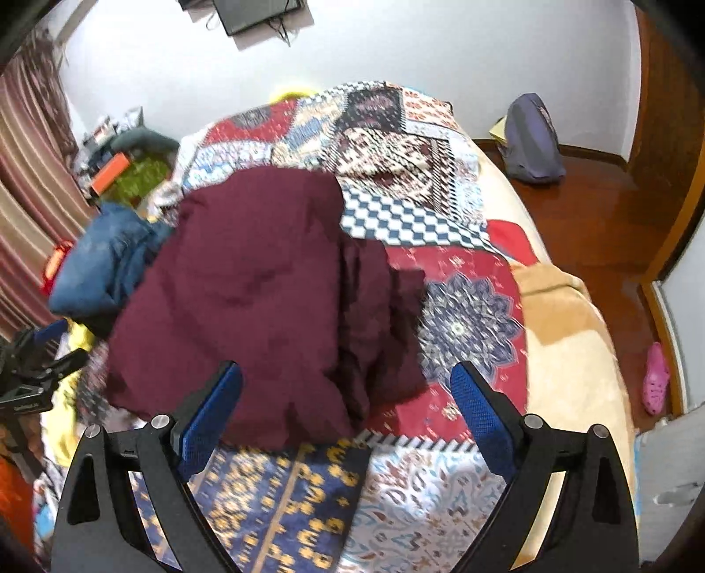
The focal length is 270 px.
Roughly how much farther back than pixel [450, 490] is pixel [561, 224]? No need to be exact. 70 centimetres.
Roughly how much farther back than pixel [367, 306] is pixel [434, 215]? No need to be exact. 15 centimetres.
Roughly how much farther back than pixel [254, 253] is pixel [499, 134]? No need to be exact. 83 centimetres.
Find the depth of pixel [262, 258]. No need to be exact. Depth: 20 centimetres.
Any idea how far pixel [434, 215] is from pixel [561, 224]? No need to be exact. 98 centimetres
